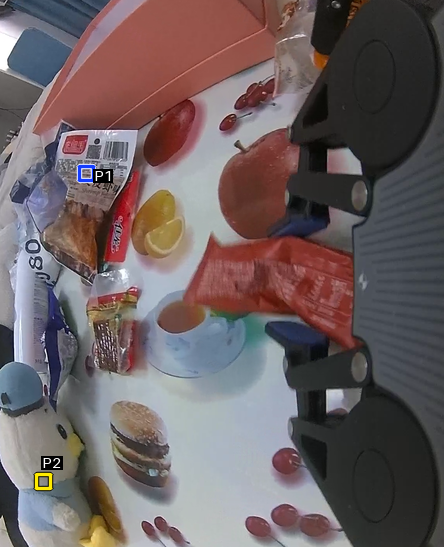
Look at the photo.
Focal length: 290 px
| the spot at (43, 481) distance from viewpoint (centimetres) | 21.1 |
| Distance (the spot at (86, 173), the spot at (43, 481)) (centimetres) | 35.7 |
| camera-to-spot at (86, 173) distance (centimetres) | 30.0 |
